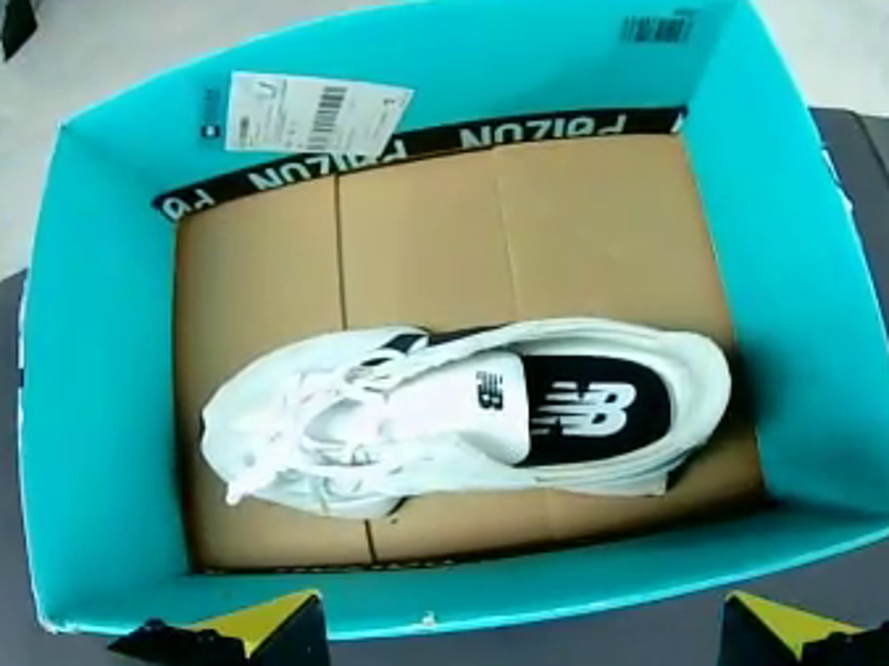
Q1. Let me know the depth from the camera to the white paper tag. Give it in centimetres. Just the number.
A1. 28.2

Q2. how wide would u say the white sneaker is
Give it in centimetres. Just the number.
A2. 7.3

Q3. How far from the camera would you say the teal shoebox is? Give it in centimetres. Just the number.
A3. 25.6

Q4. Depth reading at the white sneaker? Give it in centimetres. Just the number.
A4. 24.8

